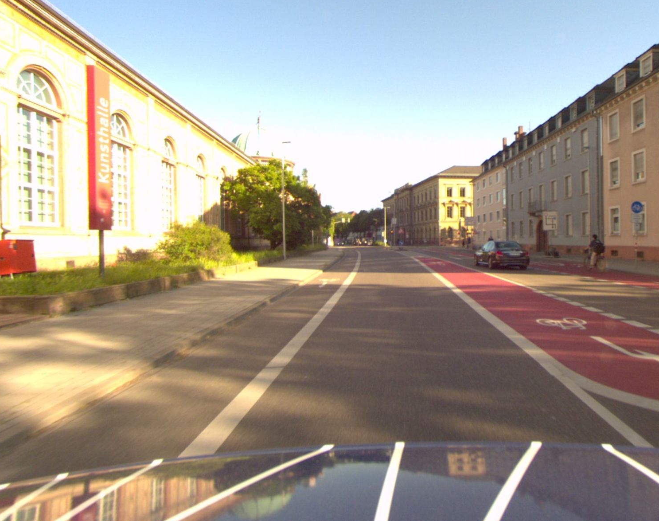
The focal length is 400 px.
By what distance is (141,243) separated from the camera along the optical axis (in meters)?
23.0

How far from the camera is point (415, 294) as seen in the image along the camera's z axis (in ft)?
38.1

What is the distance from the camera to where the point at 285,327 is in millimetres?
8350

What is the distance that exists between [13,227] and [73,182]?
3374 mm

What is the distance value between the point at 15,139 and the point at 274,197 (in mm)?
19896

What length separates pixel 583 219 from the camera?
29.9 meters

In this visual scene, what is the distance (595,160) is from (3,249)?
33.6 m

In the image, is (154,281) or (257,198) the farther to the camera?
(257,198)

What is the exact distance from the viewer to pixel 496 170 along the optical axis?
5296 cm

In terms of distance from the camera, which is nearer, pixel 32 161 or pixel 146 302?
pixel 146 302

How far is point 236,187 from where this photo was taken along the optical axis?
35312 mm

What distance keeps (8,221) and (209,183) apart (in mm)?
17878

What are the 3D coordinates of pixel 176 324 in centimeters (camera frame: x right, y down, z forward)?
(-285, 122, 866)

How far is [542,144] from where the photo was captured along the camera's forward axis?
122 ft

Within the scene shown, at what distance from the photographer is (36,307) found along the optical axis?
8.74 meters

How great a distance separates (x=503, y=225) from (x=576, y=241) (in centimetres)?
2000

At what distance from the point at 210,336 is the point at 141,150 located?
61.0 feet

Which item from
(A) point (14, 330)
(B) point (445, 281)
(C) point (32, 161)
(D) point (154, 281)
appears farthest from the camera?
(C) point (32, 161)

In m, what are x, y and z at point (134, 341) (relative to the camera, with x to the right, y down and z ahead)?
(-3.04, 1.29, 7.31)

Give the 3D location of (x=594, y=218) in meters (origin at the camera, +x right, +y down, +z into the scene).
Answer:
(20.78, -3.20, 28.12)

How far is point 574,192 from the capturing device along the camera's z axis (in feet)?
102

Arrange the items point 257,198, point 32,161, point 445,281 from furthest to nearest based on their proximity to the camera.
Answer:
point 257,198 > point 32,161 > point 445,281

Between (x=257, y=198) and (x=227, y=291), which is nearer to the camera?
(x=227, y=291)
